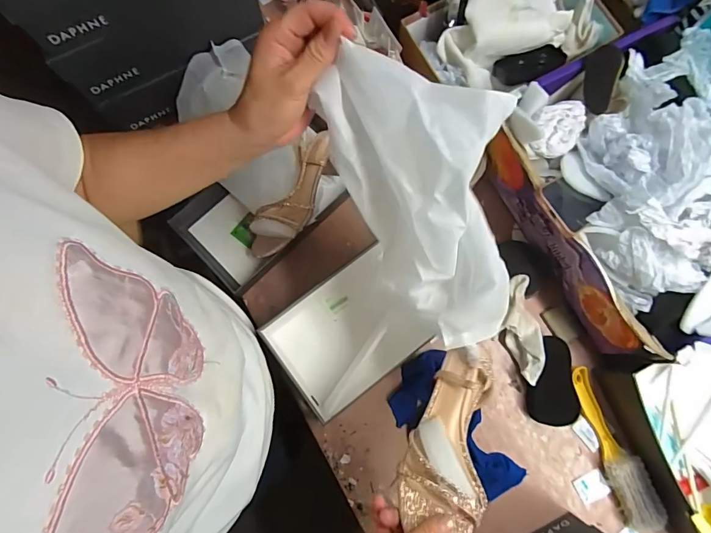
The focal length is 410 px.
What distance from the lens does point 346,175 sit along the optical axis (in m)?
0.386

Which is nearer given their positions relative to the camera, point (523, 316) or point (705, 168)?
point (705, 168)

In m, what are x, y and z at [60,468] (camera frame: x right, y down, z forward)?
(-0.150, 0.103, 0.209)

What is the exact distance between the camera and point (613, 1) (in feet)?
2.188

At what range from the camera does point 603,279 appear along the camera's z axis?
0.530 meters

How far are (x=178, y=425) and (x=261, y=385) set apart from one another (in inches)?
6.84

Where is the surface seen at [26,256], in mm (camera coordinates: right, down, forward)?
(-182, -6, 228)

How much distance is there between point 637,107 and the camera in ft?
1.816

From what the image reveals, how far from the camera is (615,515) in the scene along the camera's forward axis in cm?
58.9

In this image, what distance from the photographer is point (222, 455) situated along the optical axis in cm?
36.4

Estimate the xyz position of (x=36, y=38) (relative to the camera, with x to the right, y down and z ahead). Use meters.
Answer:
(-0.384, -0.275, 0.496)

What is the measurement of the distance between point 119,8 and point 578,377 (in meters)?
0.804

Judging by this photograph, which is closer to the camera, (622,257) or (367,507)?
(622,257)

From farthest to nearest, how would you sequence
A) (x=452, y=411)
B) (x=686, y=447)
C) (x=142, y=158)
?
(x=686, y=447) → (x=452, y=411) → (x=142, y=158)

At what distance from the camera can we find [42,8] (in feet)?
1.532

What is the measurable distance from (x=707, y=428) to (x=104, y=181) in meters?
0.826

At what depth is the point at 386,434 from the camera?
61.5cm

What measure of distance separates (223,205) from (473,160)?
478 millimetres

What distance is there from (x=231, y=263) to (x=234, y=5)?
37.9 cm

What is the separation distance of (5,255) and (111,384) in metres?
0.093

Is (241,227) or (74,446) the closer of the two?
(74,446)

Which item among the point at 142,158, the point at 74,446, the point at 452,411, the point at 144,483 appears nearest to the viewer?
the point at 74,446

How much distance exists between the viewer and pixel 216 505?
0.388 m
